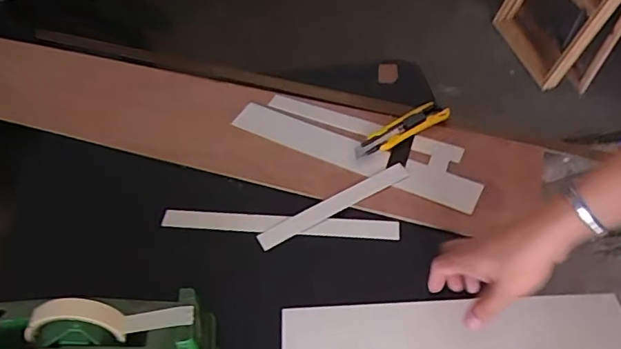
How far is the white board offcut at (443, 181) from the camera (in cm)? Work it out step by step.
Edge pixels: (408, 160), (483, 188)
Real span ≈ 10.7 cm
Span in the image = √((483 − 408)² + (188 − 160)²) = 80 px
Focal length ≈ 510 px
Distance = focal length × real span ÷ span in the image = 510 × 10.7 ÷ 80 = 68.2 cm
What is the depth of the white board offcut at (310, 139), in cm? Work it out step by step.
Edge pixels: (239, 113), (384, 168)
Real span ≈ 22.1 cm
Span in the image = √((384 − 239)² + (168 − 113)²) = 155 px
Distance = focal length × real span ÷ span in the image = 510 × 22.1 ÷ 155 = 72.7 cm
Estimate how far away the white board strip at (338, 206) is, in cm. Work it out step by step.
Edge pixels: (259, 243), (405, 169)
Real span ≈ 20.9 cm
Span in the image = √((405 − 259)² + (243 − 169)²) = 164 px
Distance = focal length × real span ÷ span in the image = 510 × 20.9 ÷ 164 = 65.0 cm
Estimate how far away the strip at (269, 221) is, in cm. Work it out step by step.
Edge pixels: (163, 218), (399, 230)
Real span ≈ 29.6 cm
Span in the image = √((399 − 163)² + (230 − 218)²) = 236 px
Distance = focal length × real span ÷ span in the image = 510 × 29.6 ÷ 236 = 64.0 cm
